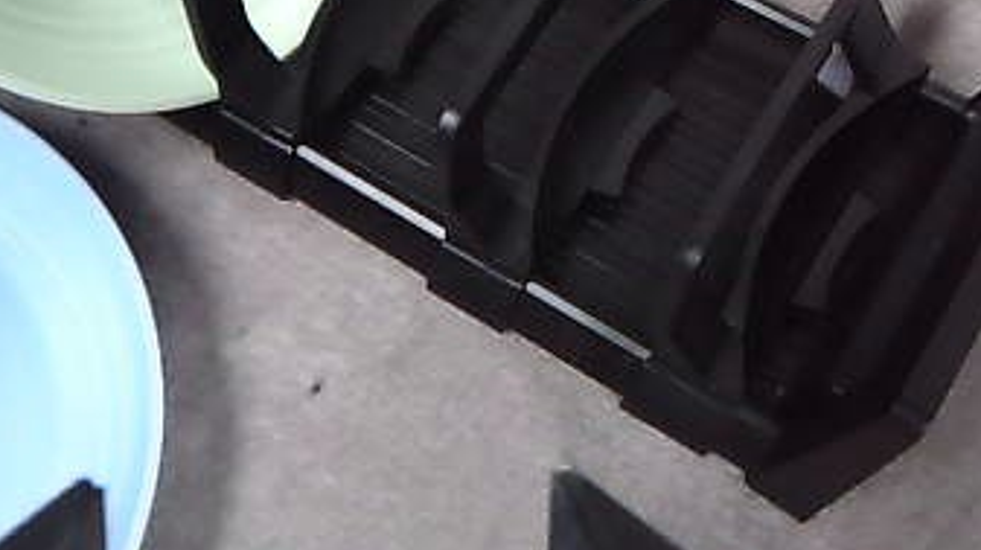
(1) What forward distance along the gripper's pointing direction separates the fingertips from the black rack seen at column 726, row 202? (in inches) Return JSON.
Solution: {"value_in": 5.6}
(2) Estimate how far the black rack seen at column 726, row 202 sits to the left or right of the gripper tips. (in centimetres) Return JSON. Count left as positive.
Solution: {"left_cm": -8.1}
